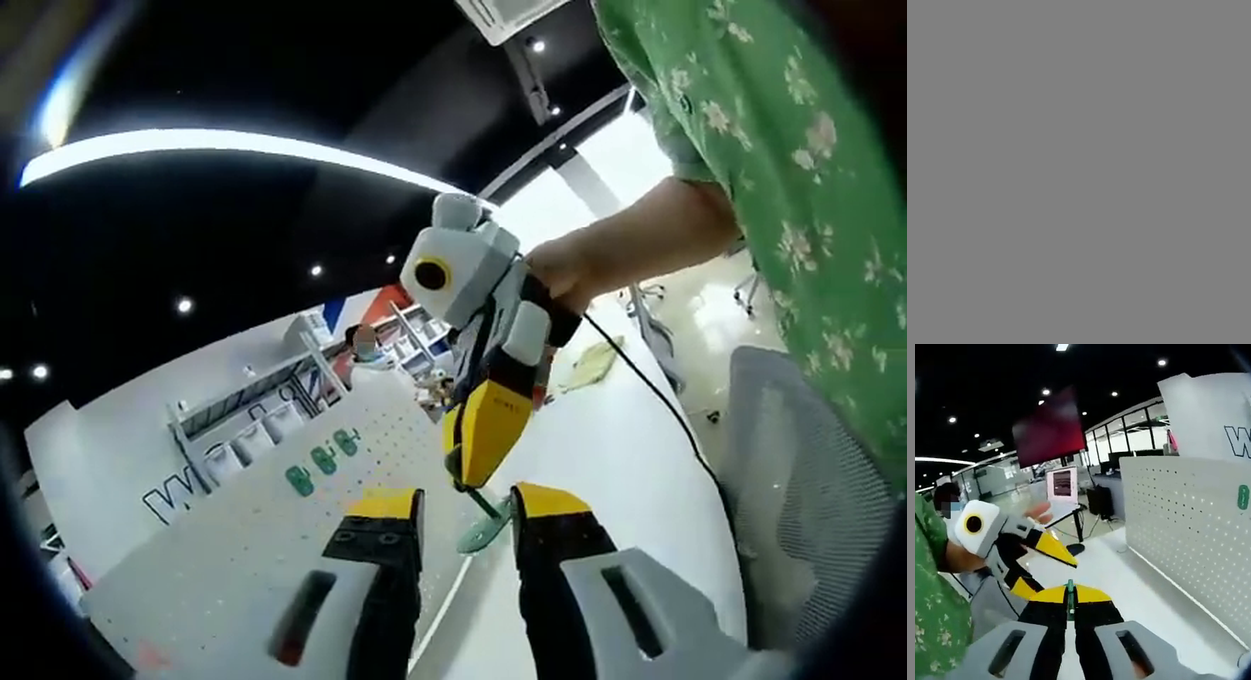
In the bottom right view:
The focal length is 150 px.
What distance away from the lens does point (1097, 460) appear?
5397 millimetres

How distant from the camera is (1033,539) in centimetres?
15.5

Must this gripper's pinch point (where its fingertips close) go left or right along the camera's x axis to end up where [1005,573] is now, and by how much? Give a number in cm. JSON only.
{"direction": "left", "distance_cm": 9.2}

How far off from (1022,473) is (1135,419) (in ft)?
13.447

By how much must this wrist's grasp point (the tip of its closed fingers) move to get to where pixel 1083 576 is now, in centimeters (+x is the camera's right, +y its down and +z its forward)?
(0.4, 17.2, 36.8)

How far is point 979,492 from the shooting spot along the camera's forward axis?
14.544 feet

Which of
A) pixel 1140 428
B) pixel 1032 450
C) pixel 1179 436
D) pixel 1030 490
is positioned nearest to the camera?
pixel 1032 450

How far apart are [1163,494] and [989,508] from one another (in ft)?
1.293

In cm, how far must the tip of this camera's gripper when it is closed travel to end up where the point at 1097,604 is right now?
4.9

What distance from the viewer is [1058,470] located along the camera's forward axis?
93.6 centimetres

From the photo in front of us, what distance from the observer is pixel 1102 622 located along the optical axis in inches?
2.33

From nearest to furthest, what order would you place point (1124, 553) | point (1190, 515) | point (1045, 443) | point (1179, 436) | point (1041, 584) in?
point (1190, 515), point (1041, 584), point (1124, 553), point (1045, 443), point (1179, 436)

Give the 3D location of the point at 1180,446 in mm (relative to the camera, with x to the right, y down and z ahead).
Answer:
(1745, -1156, 2009)

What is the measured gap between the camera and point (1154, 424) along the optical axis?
2961 mm

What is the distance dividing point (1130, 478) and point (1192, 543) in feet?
0.944

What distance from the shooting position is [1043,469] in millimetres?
4684

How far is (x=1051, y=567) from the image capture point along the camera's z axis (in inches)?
22.50

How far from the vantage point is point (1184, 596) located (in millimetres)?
309

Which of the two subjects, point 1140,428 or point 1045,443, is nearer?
point 1045,443

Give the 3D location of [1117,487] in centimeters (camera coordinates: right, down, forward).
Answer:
(59.0, -42.1, 244.1)

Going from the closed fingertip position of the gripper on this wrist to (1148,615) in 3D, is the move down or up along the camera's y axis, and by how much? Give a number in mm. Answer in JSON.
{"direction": "down", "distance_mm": 213}

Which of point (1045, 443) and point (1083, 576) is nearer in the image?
point (1083, 576)

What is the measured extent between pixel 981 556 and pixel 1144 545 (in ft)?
1.625

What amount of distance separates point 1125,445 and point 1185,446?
2541 mm

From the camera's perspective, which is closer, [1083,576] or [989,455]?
[1083,576]

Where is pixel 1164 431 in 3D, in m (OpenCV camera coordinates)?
(2.009, -1.936, 2.803)

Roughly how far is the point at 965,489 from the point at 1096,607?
6.088m
